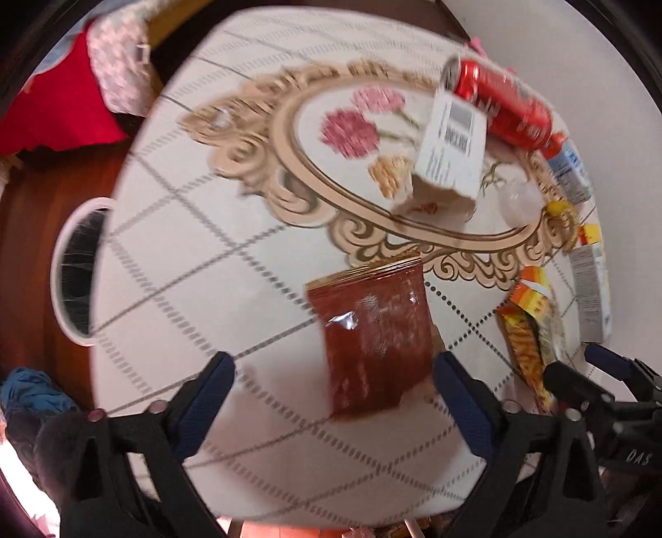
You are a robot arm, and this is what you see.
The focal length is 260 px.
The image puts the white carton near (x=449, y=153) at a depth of 4.3 inches.
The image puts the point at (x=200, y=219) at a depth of 4.9 inches.
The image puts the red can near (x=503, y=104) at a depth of 4.6 inches.
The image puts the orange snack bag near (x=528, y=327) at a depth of 5.1 inches.
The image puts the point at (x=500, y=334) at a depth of 5.4 inches.
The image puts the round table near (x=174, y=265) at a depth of 4.7 inches.
